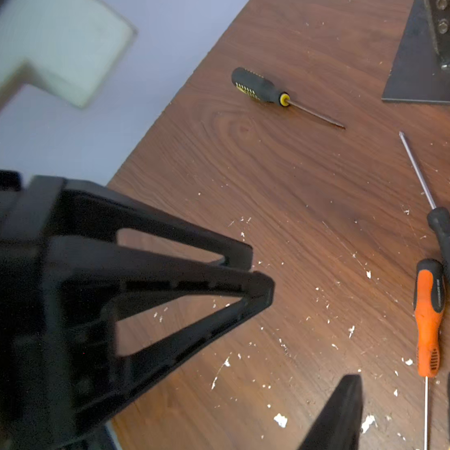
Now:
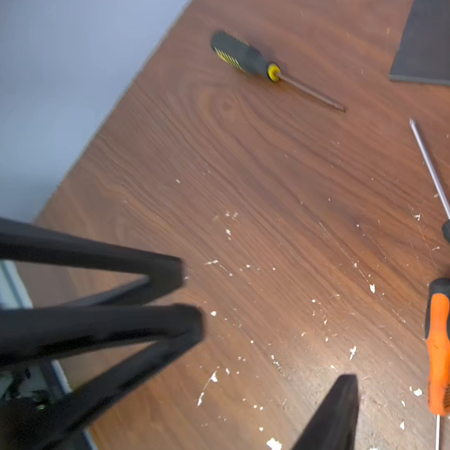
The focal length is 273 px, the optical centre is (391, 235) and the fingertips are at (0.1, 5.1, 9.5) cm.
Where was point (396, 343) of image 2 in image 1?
[389, 320]
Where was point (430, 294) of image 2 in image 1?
[417, 272]
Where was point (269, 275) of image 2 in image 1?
[278, 269]
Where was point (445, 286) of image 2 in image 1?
[429, 264]
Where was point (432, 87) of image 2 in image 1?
[418, 105]
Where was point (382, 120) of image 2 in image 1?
[376, 134]
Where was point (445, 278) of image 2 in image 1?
[429, 258]
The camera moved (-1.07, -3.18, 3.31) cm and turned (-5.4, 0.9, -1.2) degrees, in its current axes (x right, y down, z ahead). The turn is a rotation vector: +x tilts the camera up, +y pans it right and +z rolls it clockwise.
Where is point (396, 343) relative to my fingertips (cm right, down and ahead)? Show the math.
In image 1: (389, 320)
Lens distortion: small
Corrected for the turn = (389, 320) rotated by (5.4, -0.9, 1.2) degrees = (383, 292)
Disparity in y = 292 - 343 = -51 px
Pixels from centre = 292 - 235 = 57 px
Depth = (focal length · move down - pixels from centre · move ahead) / disparity = (273 · (-3.18) - 57 · 3.31) / (-51) = (-868.14 - 188.67) / (-51) = -1056.81 / (-51) = 20.7 cm
Right of the camera ≈ 0.3 cm
Down from the camera ≈ 7.7 cm
Offset = (right, down, depth) - fingertips = (0.3, 7.7, 20.7) - (0.1, 5.1, 9.5) = (0.2, 2.6, 11.2) cm
Between the fingers? no
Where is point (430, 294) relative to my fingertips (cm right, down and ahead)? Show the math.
In image 1: (417, 272)
Lens distortion: small
Corrected for the turn = (417, 272) rotated by (5.4, -0.9, 1.2) degrees = (412, 247)
Disparity in y = 247 - 294 = -47 px
Pixels from centre = 247 - 235 = 12 px
Depth = (focal length · move down - pixels from centre · move ahead) / disparity = (273 · (-3.18) - 12 · 3.31) / (-47) = (-868.14 - 39.72) / (-47) = -907.86 / (-47) = 19.3 cm
Right of the camera ≈ 2.7 cm
Down from the camera ≈ 3.9 cm
Offset = (right, down, depth) - fingertips = (2.7, 3.9, 19.3) - (0.1, 5.1, 9.5) = (2.6, -1.2, 9.8) cm
Between the fingers? no
